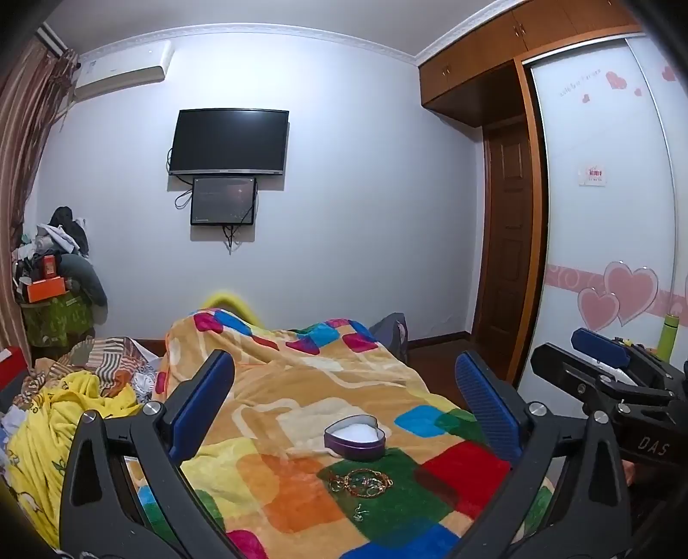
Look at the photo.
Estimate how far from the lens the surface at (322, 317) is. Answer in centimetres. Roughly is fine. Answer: approx. 178 centimetres
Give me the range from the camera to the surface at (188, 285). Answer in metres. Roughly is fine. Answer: approx. 1.43 metres
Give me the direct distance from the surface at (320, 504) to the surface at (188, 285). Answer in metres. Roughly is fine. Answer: approx. 1.54 metres
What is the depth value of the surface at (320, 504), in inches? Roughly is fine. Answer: approx. 9 inches
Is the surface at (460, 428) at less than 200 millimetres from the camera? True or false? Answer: false
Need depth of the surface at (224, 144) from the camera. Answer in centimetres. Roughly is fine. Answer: approx. 130 centimetres
